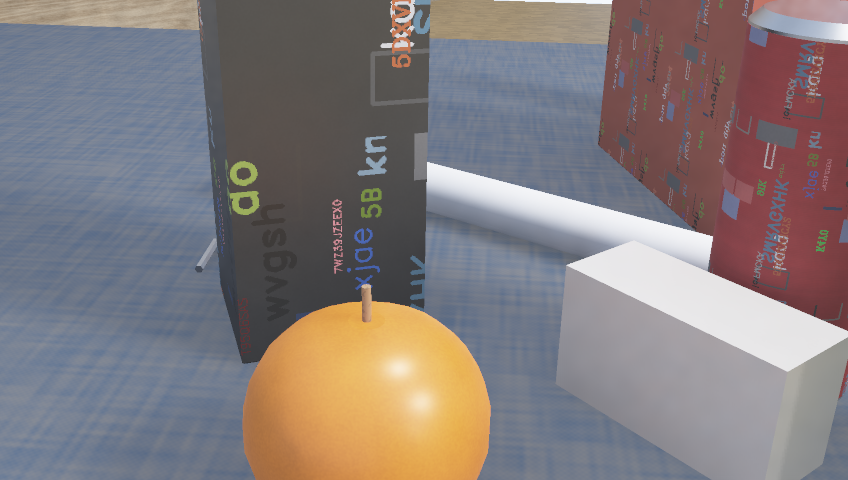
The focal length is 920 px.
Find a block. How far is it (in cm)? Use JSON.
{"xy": [700, 364], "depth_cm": 27.8}
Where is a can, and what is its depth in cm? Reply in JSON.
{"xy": [789, 162], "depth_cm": 28.2}
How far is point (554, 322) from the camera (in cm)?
37.5
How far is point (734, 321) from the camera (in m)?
0.28
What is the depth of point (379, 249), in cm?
34.0
